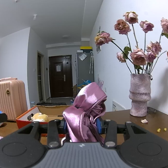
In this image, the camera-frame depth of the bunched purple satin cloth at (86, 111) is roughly 0.11 meters.
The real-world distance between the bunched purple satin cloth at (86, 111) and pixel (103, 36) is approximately 0.31 meters.
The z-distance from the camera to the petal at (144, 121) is 0.37 meters.
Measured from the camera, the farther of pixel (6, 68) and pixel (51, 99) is pixel (51, 99).
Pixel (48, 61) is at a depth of 4.53 meters.
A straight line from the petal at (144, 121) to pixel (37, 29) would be 3.54 meters long.
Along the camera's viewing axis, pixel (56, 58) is 4.56 meters out.
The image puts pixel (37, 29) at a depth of 2.61 meters.
